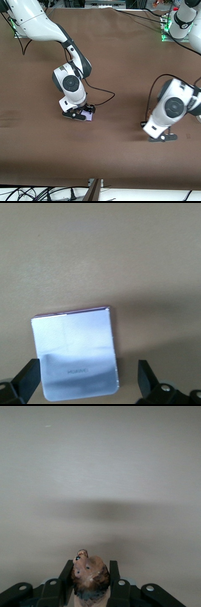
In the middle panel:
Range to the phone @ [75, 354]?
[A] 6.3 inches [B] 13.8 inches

A

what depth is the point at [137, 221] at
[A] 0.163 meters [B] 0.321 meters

A

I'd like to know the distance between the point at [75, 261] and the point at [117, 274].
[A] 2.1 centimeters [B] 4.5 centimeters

B

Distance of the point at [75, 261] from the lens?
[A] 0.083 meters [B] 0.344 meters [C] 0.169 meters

C

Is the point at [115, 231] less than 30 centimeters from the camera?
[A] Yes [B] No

A

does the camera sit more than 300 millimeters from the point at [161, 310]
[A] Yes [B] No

B

